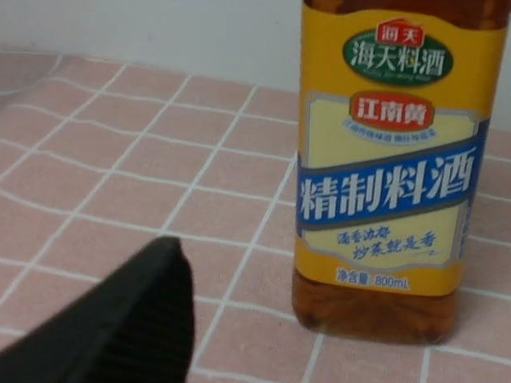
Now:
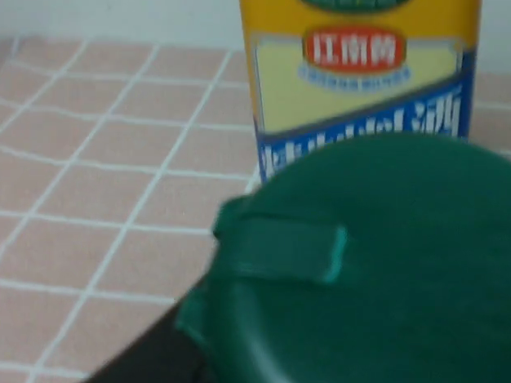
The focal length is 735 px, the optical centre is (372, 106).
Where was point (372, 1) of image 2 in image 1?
[411, 77]
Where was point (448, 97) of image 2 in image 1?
[464, 155]
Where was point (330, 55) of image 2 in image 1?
[371, 114]
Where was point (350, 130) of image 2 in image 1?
[380, 172]
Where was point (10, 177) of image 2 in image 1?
[57, 179]
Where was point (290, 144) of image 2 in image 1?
[327, 179]
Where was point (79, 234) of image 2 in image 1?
[118, 237]
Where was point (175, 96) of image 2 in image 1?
[205, 120]
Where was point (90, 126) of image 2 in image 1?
[129, 139]
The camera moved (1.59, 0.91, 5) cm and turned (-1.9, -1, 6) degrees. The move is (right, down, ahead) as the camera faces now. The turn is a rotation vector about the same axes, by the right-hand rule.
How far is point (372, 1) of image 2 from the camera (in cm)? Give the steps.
Match in image 1: (411, 77)
Lens distortion: small
With the camera's turn undone = (411, 77) rotated by (1.9, 1, -6) degrees = (419, 48)
Shift in x = 419 − 372 = 47 px
Pixels from centre = 419 − 372 = 47 px
Depth = (focal length × move right − pixels from centre × move ahead) ÷ shift = (735 × 1.59 − 47 × 5) ÷ 47 = (1168.65 − 235) ÷ 47 = 933.65 ÷ 47 = 19.9 cm
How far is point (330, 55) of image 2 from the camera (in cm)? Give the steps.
Match in image 1: (371, 114)
Lens distortion: small
With the camera's turn undone = (371, 114) rotated by (1.9, 1, -6) degrees = (383, 89)
Shift in x = 383 − 330 = 53 px
Pixels from centre = 383 − 372 = 11 px
Depth = (focal length × move right − pixels from centre × move ahead) ÷ shift = (735 × 1.59 − 11 × 5) ÷ 53 = (1168.65 − 55) ÷ 53 = 1113.65 ÷ 53 = 21.0 cm
